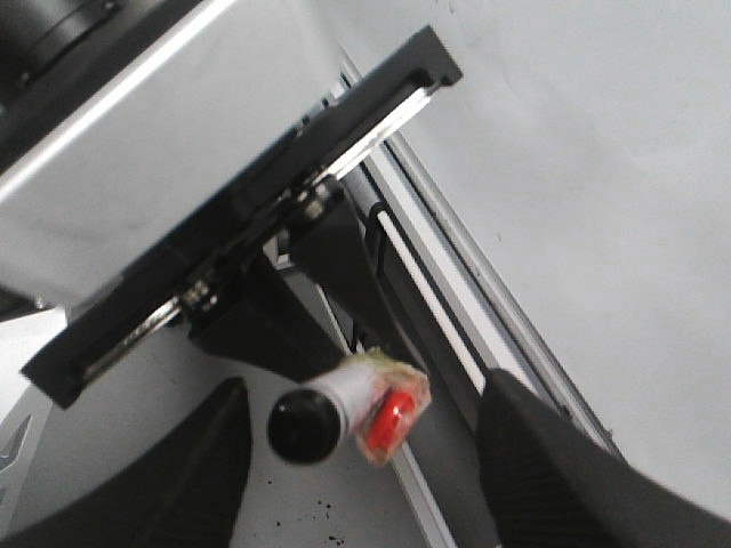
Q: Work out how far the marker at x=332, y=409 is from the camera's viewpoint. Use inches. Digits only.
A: 4.7
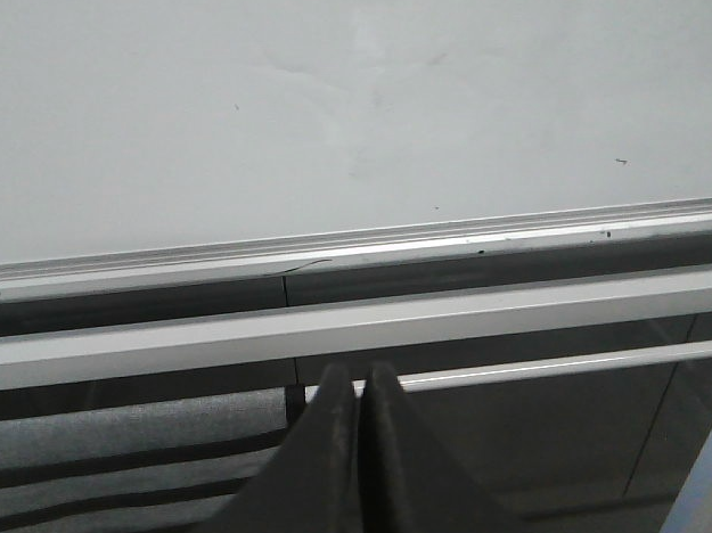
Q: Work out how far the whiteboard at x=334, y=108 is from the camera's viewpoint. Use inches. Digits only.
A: 8.2
